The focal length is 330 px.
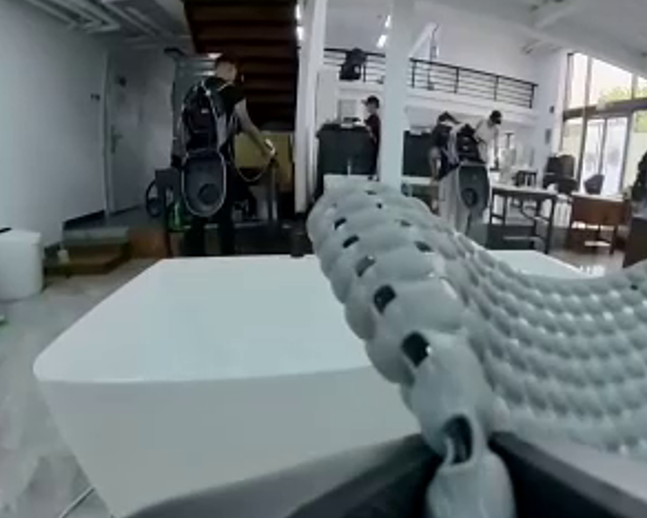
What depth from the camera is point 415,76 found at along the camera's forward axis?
6606 mm

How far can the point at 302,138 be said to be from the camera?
3411mm

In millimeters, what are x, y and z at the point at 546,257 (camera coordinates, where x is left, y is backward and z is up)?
(-863, -1117, 7)

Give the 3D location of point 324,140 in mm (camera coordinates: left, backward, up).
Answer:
(31, -3349, 1169)

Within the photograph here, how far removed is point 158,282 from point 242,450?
662 millimetres

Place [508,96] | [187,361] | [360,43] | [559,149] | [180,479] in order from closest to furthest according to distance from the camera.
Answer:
1. [180,479]
2. [187,361]
3. [559,149]
4. [508,96]
5. [360,43]

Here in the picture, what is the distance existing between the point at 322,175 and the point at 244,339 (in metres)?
2.967

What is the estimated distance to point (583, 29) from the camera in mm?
2551

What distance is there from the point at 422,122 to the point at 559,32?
4194 millimetres

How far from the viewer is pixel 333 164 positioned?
3384 millimetres

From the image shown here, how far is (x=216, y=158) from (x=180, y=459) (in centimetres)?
218.4

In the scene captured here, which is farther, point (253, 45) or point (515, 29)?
point (253, 45)

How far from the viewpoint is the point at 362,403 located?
516mm

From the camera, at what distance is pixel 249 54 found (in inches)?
149.88

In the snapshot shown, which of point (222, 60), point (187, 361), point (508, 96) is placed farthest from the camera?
point (508, 96)

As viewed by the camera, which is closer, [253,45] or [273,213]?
[273,213]

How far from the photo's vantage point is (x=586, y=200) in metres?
2.999

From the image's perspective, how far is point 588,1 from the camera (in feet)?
6.030

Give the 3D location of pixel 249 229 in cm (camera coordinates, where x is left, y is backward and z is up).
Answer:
(66.0, -314.6, 26.2)

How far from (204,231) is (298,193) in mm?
1083

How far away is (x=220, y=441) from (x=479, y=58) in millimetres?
7543

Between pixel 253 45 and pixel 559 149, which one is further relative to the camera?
pixel 559 149

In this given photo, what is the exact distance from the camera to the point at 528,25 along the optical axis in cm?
264.3
